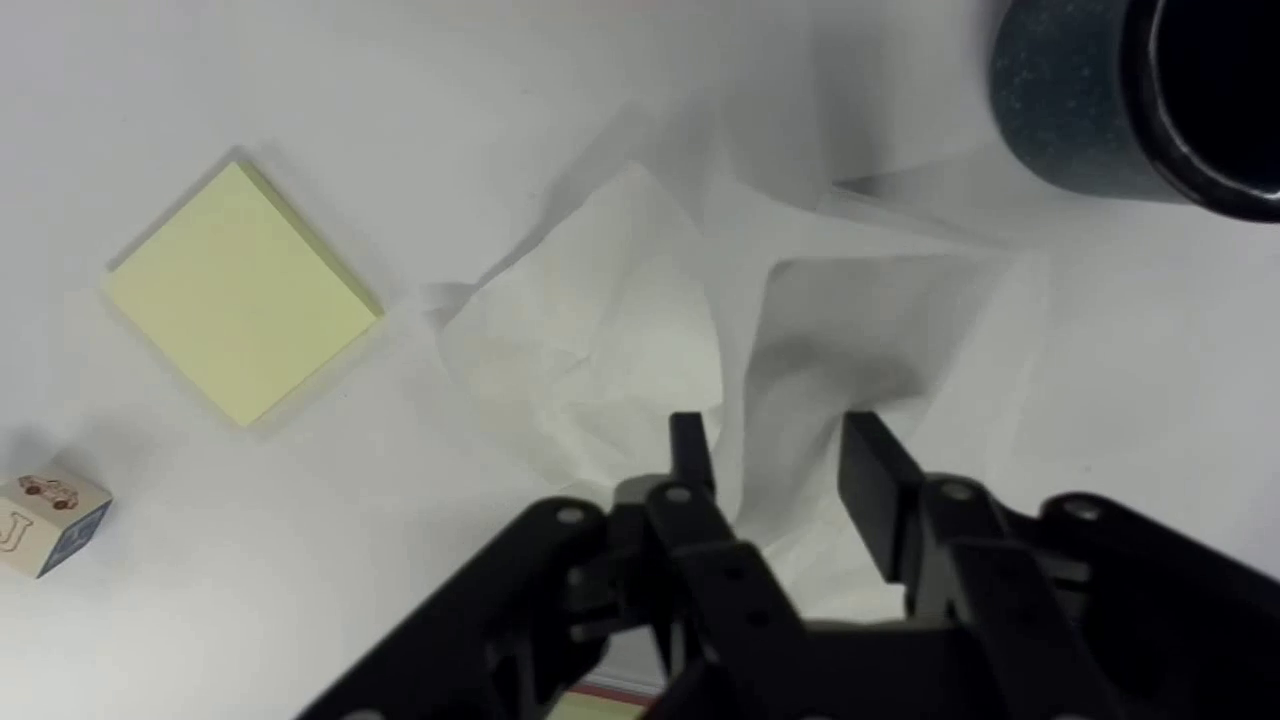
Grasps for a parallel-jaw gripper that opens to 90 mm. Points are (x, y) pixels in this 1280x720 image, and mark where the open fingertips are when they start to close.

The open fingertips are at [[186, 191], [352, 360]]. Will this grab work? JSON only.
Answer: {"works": true}

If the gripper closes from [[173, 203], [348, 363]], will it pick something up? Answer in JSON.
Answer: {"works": true}

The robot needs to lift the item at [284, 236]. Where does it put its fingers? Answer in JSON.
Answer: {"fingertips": [[165, 211], [338, 371]]}

